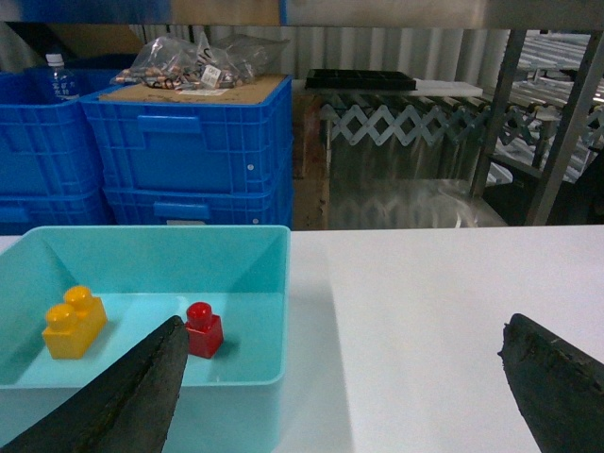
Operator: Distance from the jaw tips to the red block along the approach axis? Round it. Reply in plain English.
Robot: The axial distance from the jaws to the red block is 21 centimetres.
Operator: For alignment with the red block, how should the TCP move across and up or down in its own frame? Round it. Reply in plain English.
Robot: In the wrist camera view, aligning the jaws with the red block takes a move of 12 centimetres to the left and 21 centimetres down.
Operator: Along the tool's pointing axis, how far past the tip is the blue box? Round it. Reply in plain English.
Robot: In the pointing direction, the distance still to close between the jaws and the blue box is 32 centimetres.
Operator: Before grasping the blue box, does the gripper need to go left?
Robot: yes
